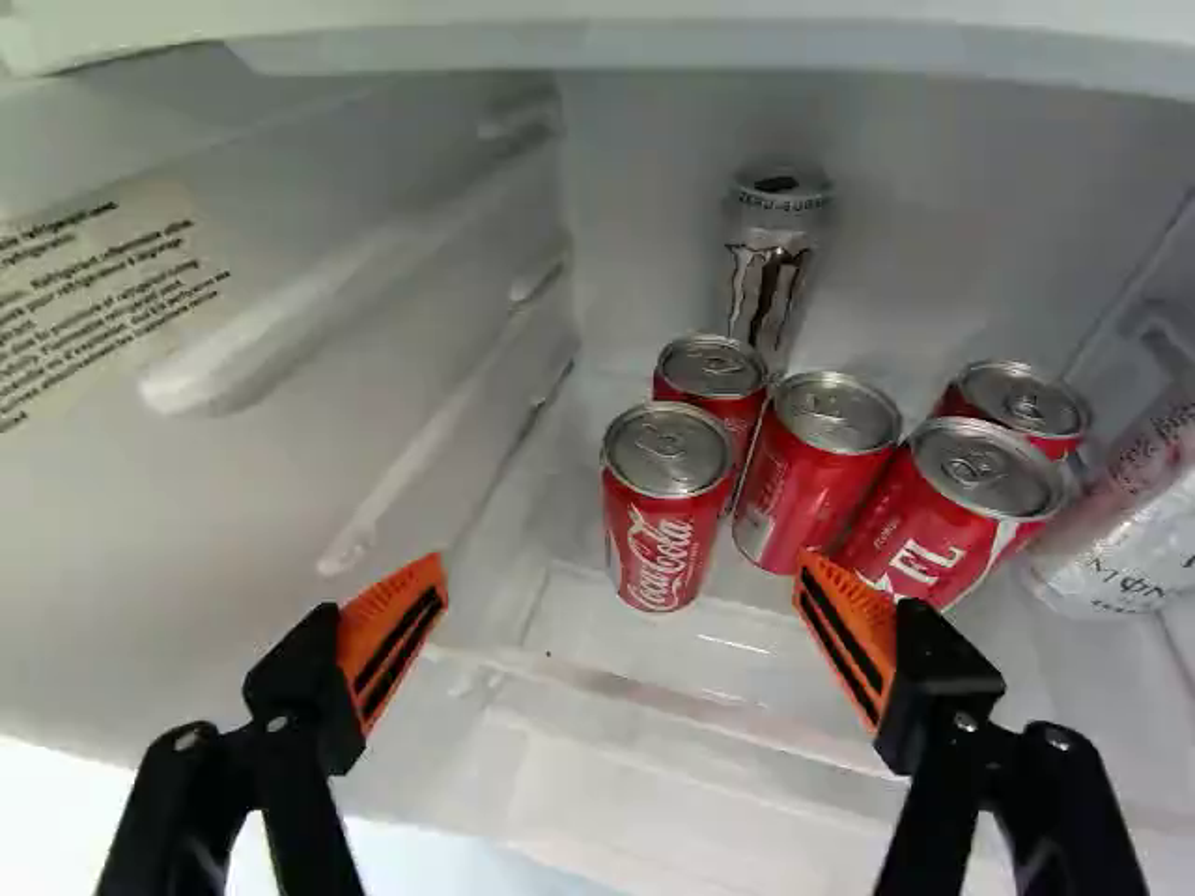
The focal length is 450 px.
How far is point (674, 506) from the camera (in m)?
0.170
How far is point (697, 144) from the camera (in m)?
0.282
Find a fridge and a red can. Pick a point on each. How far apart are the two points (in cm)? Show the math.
Fridge: pixel (449, 353), depth ≈ 22.6 cm
Red can: pixel (663, 534), depth ≈ 18.2 cm
Difference across the image ≈ 13.5 cm
Depth difference = 22.6 - 18.2 = 4.4 cm
Distance = √(difference across the image² + depth difference²) = √(13.5² + 4.4²) = 14.2 cm
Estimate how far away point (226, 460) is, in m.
0.131
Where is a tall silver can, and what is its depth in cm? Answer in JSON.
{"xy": [766, 271], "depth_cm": 25.5}
